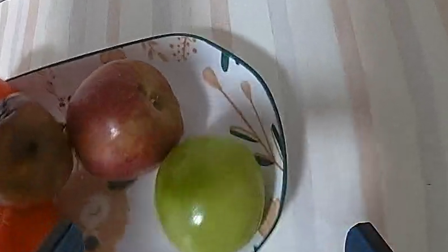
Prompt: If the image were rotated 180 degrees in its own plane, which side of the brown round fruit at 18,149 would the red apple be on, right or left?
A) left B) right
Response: A

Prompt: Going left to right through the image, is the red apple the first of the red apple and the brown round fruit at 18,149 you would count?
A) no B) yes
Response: A

